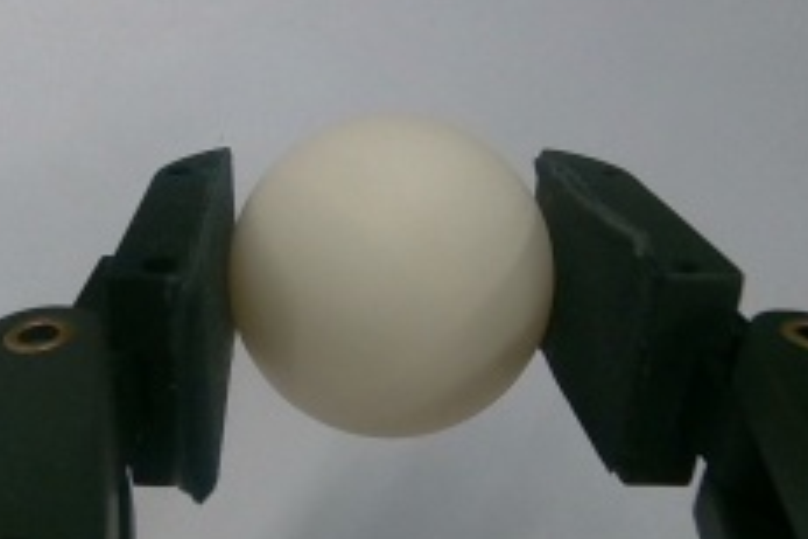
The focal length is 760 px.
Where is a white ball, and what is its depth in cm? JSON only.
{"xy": [390, 278], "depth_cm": 9.5}
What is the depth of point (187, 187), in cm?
10.2
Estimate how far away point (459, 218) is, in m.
0.10
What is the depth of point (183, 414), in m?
0.08
